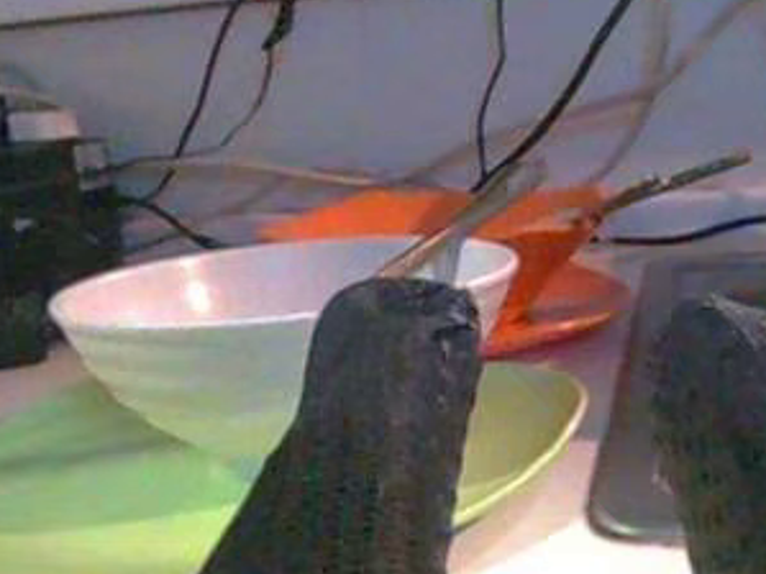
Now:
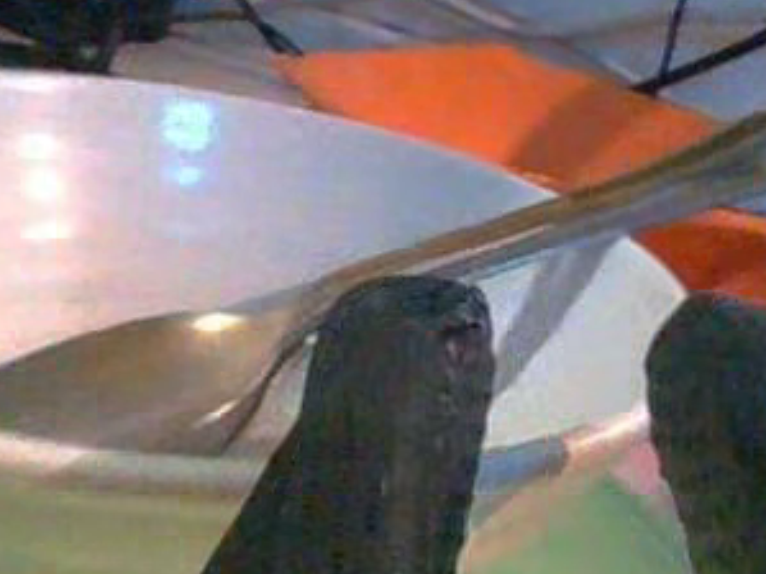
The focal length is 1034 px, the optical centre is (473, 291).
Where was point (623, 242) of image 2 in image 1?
[467, 239]
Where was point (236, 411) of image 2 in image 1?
hidden
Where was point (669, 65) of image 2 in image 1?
[486, 168]
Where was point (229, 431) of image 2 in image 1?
hidden
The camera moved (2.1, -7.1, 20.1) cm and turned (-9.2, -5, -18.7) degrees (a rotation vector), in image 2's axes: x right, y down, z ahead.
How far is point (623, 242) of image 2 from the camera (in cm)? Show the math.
Match in image 1: (467, 239)
Lens distortion: small
With the camera's turn undone = (467, 239) rotated by (9.2, 5, 18.7) degrees = (602, 88)
Shift in y = 88 - 242 = -154 px
Pixels from centre = 88 - 291 = -203 px
Depth = (focal length * move down - pixels from centre * move ahead) / shift = (1034 * (-7.1) - (-203) * 20.1) / (-154) = (-7341.4 - (-4080.3)) / (-154) = -3261.1 / (-154) = 21.2 cm
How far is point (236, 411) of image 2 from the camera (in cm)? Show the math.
Match in image 1: hidden, so can't triangulate
Estimated depth ~ 19.6 cm
